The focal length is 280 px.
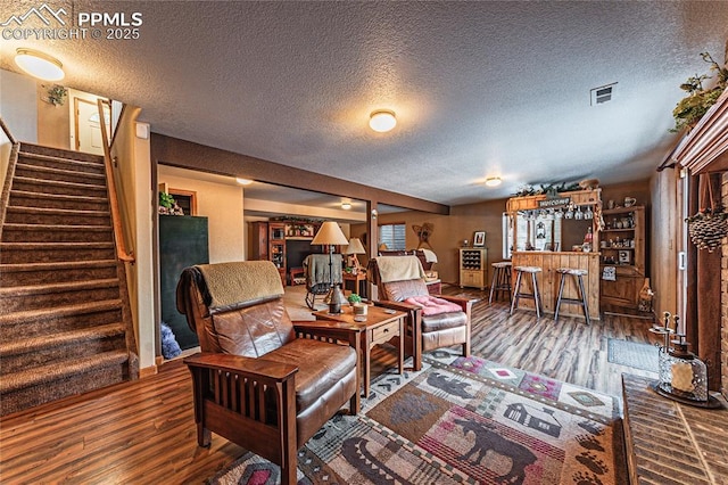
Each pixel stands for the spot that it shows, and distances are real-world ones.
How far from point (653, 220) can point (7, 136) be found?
9.02 meters

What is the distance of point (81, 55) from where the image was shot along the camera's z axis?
172cm

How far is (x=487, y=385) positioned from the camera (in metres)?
2.37

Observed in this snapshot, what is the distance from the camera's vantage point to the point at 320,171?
4.34 meters

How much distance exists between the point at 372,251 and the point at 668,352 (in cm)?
431

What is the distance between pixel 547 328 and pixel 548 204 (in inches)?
80.2

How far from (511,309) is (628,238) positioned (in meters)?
2.69

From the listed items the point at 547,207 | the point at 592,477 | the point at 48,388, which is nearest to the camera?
the point at 592,477

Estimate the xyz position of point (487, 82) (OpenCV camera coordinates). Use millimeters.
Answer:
(872, -1129, 1977)

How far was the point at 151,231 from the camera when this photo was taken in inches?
105

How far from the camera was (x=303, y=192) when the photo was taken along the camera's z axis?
236 inches

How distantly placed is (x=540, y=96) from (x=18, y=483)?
399cm

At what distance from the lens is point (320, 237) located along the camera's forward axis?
291cm

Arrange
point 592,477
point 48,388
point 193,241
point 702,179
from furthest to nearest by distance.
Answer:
point 193,241 → point 48,388 → point 702,179 → point 592,477

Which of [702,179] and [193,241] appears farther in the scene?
[193,241]

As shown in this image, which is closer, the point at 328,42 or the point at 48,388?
the point at 328,42

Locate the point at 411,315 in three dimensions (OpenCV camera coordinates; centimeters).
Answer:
(46, 71, 271)

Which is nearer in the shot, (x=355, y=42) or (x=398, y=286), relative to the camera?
(x=355, y=42)

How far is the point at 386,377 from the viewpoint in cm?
253

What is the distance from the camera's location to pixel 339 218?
9234 millimetres

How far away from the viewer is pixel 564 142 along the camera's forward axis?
3172mm

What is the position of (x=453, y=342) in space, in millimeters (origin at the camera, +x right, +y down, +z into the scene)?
(916, 1021, 2871)

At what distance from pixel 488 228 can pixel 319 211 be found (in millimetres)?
4789
